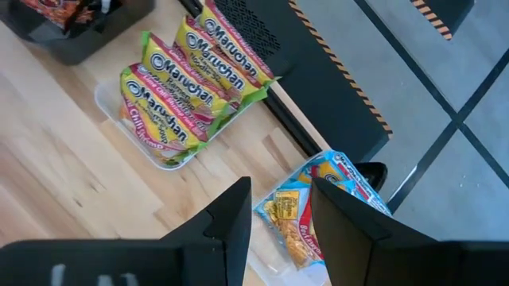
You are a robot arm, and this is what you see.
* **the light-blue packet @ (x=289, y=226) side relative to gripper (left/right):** right
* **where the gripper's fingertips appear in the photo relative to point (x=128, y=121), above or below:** below
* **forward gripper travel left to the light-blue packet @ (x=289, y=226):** 0.196 metres
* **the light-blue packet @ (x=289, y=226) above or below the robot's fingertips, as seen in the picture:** below
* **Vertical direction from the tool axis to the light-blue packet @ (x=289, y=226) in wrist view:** down
